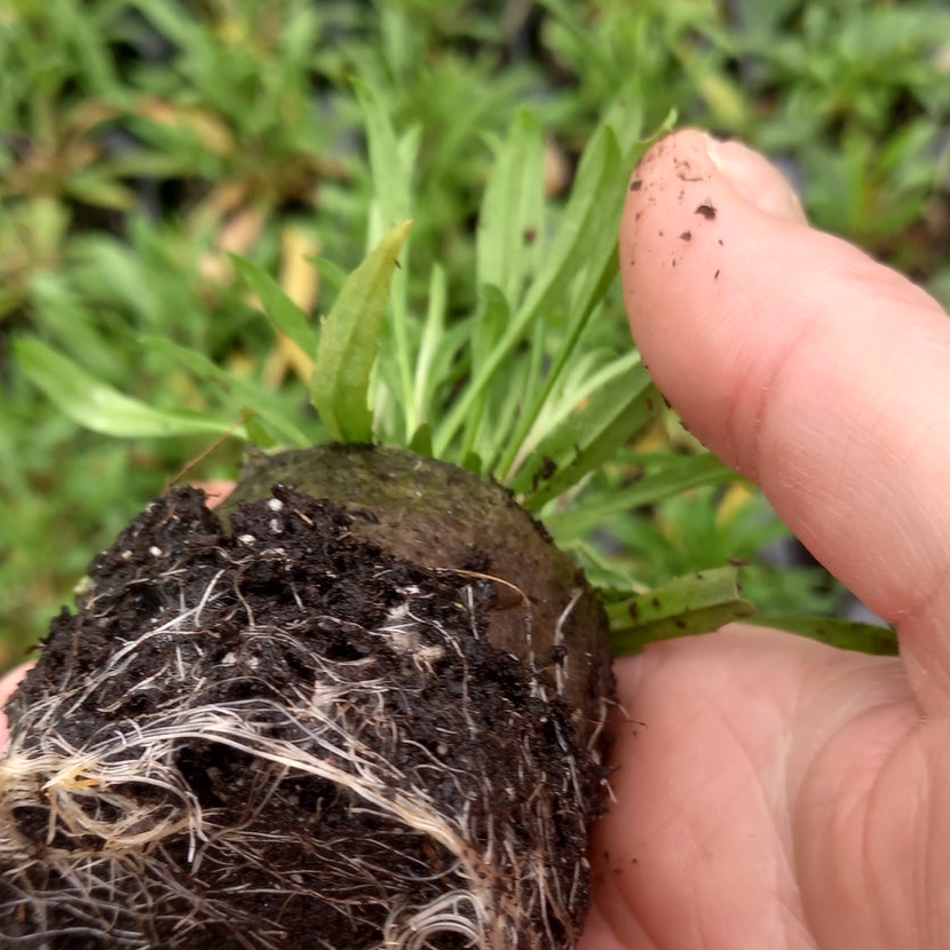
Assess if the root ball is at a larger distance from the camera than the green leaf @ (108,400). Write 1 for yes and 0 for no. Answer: 0
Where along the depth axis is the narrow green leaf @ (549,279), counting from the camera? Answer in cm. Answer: 17.4
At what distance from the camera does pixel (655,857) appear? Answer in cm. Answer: 17.4
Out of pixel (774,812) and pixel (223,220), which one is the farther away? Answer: pixel (223,220)
